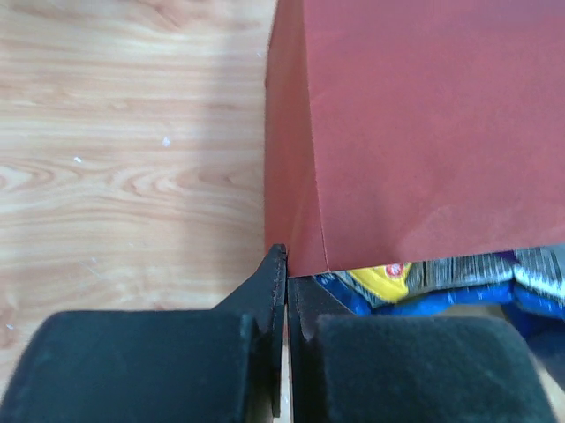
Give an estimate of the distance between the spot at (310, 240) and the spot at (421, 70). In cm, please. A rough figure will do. 8cm.
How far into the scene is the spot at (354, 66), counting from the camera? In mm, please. 130mm.
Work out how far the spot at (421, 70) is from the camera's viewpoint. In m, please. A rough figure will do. 0.13m.
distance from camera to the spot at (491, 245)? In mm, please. 104mm.
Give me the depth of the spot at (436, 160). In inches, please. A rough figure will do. 4in.
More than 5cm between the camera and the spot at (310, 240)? Yes.
